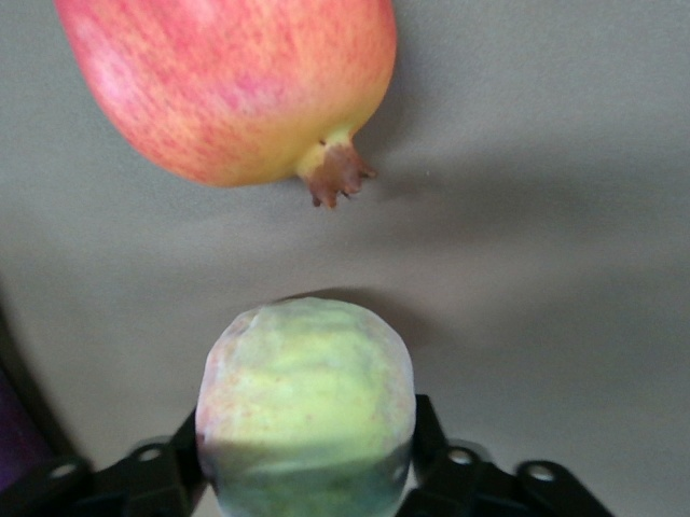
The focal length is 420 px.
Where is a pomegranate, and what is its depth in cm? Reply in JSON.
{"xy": [232, 81], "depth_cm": 8.5}
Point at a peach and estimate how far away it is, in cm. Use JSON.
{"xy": [307, 404], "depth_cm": 11.0}
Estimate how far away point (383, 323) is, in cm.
14.0
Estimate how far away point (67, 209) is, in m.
0.167
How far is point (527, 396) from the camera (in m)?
0.161
